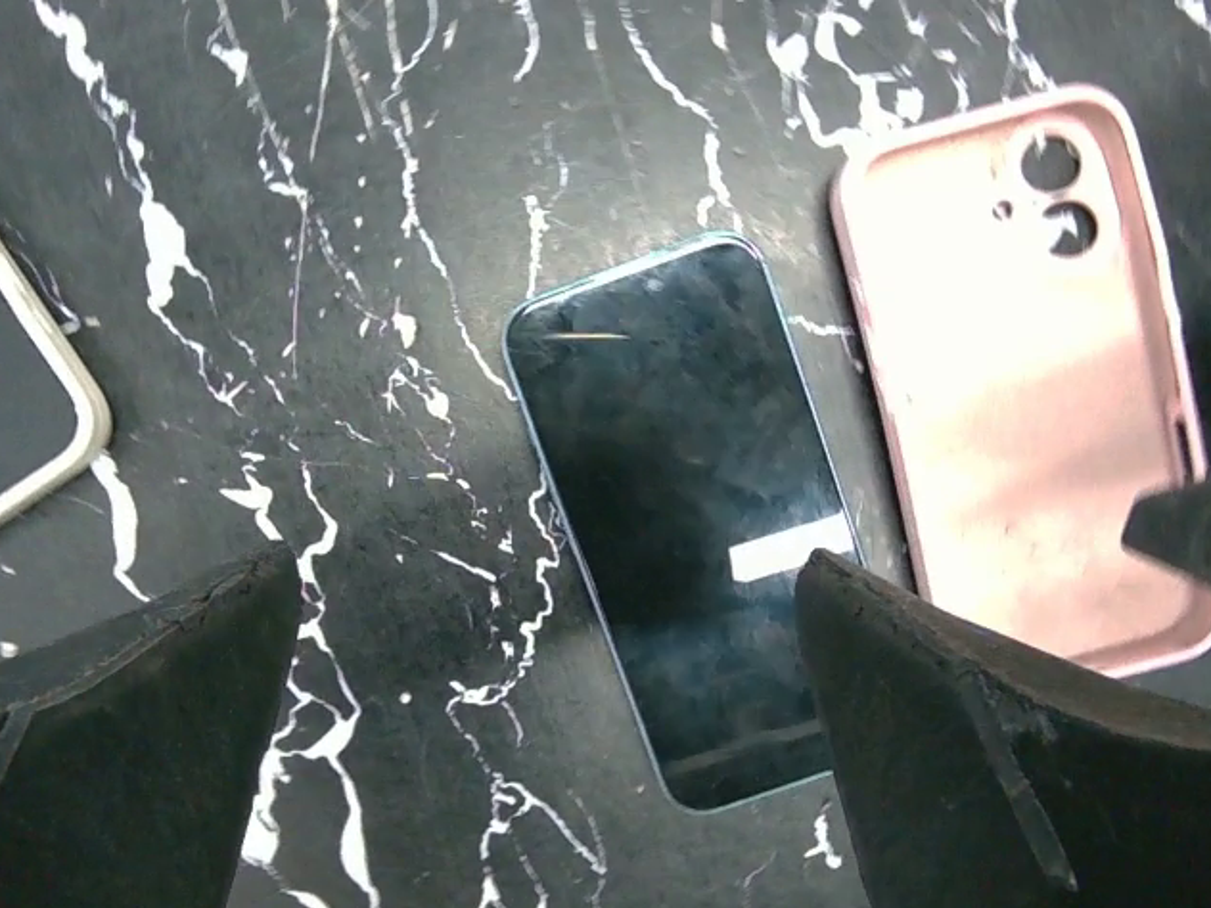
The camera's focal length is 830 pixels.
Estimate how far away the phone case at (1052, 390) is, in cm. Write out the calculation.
Actual size: about 8.2 cm
Edges: (885, 430), (1184, 360)
Apparent size = sqrt((1184 - 885)^2 + (430 - 360)^2) = 307 px
Depth = focal length * actual size / apparent size = 830 * 8.2 / 307 = 22.2 cm
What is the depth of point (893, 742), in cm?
10.6
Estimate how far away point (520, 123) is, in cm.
21.8
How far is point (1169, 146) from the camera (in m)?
0.22
